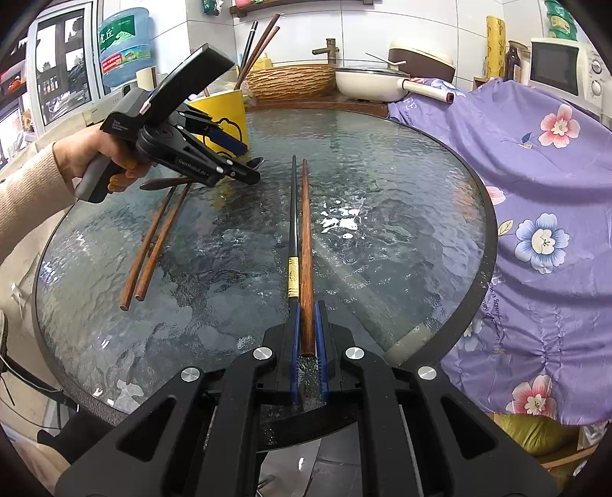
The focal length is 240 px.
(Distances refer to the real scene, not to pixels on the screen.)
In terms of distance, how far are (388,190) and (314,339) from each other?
181 mm

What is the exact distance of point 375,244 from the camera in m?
0.175

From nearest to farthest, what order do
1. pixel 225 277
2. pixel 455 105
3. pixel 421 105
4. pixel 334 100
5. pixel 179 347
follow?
1. pixel 179 347
2. pixel 225 277
3. pixel 455 105
4. pixel 421 105
5. pixel 334 100

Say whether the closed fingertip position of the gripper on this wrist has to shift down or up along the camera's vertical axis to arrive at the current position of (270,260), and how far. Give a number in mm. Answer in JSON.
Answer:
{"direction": "up", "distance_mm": 26}

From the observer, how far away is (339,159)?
0.299 metres

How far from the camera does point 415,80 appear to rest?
2.027 feet

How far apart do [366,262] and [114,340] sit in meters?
0.194

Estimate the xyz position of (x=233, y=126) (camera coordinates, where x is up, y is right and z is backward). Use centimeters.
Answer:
(17.6, -10.6, -30.3)

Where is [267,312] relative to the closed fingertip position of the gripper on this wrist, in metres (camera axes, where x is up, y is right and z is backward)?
(-0.003, -0.024, -0.008)

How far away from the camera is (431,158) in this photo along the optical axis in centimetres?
30.4

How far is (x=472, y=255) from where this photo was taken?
0.158 m

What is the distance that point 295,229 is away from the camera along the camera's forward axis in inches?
7.61

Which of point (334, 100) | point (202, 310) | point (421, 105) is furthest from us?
point (334, 100)

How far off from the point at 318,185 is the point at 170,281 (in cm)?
17.4

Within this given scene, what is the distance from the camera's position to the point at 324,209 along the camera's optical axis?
0.695ft

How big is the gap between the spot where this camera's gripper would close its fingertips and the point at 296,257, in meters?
0.045

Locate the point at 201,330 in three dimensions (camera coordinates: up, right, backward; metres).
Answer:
(-0.052, -0.064, -0.128)

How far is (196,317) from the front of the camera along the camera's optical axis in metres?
0.135

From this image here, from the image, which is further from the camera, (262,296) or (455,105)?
(455,105)

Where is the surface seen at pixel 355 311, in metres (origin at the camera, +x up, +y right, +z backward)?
(-0.038, 0.029, -0.134)

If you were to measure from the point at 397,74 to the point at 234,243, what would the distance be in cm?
79.2

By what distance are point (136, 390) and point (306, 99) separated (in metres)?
0.934

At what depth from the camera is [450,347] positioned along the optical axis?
0.349ft

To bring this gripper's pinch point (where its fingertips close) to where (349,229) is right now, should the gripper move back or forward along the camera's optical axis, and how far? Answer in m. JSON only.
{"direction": "forward", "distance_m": 0.060}

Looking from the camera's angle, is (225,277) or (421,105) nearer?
(225,277)

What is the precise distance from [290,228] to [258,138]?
11.59 inches
